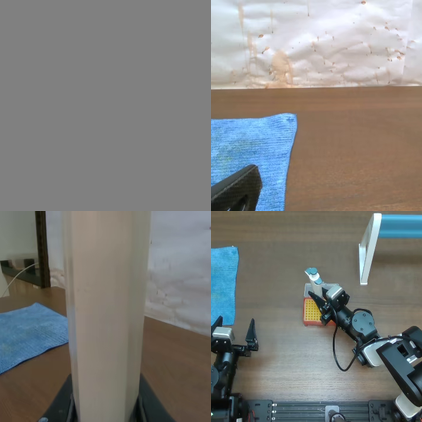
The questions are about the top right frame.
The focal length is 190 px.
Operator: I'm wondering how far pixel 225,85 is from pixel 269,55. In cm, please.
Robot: 17.3 centimetres
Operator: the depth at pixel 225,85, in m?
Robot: 0.634 metres
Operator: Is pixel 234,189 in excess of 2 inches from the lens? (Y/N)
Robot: Y
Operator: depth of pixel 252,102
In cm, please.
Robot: 54.1 centimetres
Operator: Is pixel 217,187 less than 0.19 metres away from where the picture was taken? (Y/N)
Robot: Y
